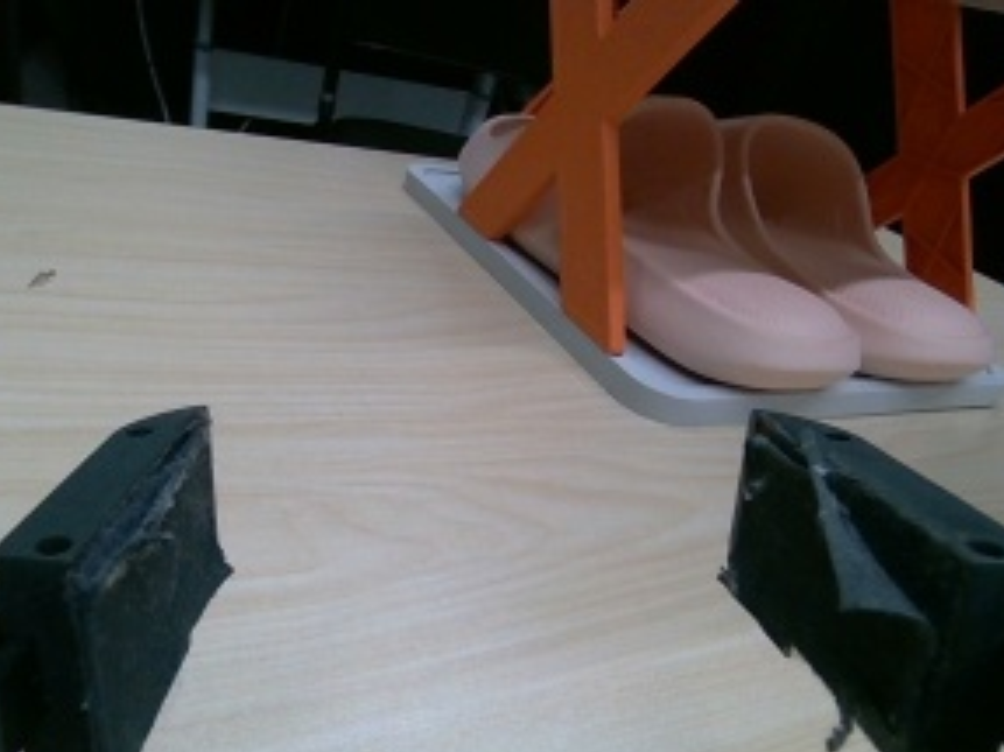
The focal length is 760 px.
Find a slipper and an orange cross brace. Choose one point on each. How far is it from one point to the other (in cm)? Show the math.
Slipper: at (795, 204), depth ≈ 36.9 cm
Orange cross brace: at (956, 141), depth ≈ 38.7 cm
Gap across the image ≈ 10.1 cm
Depth gap = 38.7 − 36.9 = 1.8 cm
Straight-line distance = √(gap across the image² + depth gap²) = √(10.1² + 1.8²) = 10.3 cm
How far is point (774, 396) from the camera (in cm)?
29.9
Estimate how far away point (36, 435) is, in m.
0.20
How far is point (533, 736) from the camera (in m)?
0.16
